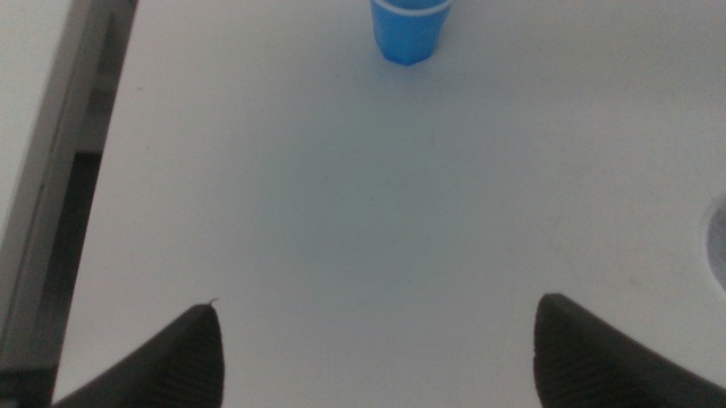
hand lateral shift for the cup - Right 0.03 m.
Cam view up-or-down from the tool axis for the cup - Up.
